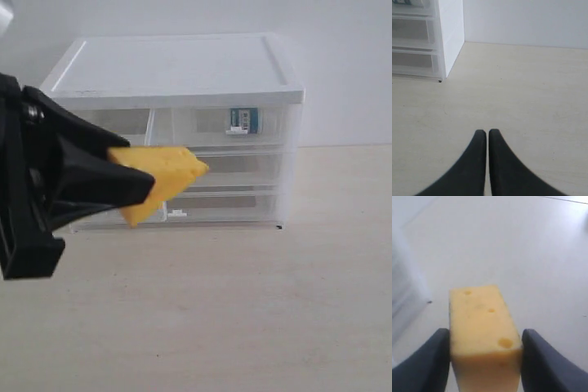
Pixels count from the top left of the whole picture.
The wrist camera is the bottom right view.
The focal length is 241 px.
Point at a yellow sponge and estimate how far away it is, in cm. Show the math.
Location: (484, 331)
Endpoints: (449, 344), (520, 338)
Size in the image = sqrt((520 - 449)^2 + (344 - 338)^2) = 71 px
Physical size ≈ 3.2 cm
Distance = focal length * physical size / size in the image = 241 * 3.2 / 71 = 10.9 cm
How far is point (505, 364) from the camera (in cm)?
11.2
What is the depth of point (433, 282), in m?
0.577
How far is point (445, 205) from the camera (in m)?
0.810
